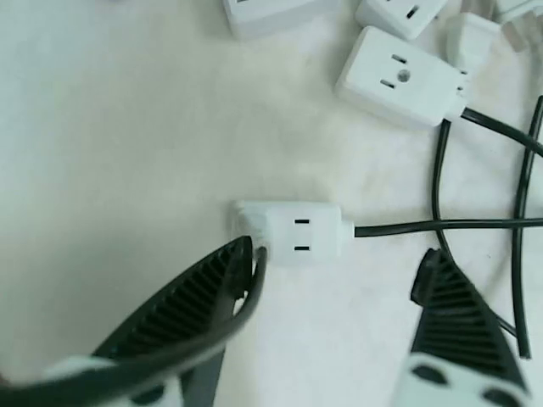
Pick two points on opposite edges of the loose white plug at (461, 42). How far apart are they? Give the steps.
Physical size ≈ 2.2 cm
Edge pixels: (446, 35), (488, 55)
Apparent size = √((488 - 446)² + (55 - 35)²) = 47 px
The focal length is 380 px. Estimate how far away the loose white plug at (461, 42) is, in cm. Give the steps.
Depth = focal length × physical size / apparent size = 380 × 2.2 / 47 = 17.8 cm
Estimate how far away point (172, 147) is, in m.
0.181
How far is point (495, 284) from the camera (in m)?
0.194
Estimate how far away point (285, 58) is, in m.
0.183
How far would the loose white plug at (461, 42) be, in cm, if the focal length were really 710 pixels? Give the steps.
Depth = focal length × physical size / apparent size = 710 × 2.2 / 47 = 33.2 cm
